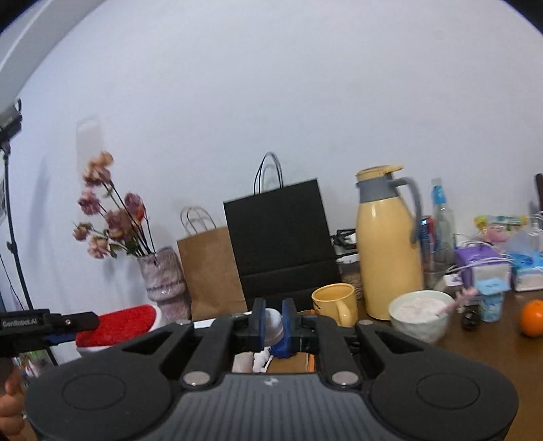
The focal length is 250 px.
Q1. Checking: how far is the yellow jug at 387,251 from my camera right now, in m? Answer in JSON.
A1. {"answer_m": 0.449}

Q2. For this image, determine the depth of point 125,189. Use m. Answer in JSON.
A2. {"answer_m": 0.808}

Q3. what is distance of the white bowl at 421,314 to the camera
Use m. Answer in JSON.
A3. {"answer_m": 0.359}

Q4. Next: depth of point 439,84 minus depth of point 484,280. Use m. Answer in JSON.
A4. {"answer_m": 0.186}

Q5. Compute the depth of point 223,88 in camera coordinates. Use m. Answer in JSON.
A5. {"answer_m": 0.678}

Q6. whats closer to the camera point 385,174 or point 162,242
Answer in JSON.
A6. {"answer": "point 385,174"}

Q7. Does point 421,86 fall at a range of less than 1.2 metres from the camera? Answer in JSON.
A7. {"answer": true}

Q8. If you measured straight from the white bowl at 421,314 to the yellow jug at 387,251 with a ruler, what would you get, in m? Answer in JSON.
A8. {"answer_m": 0.140}

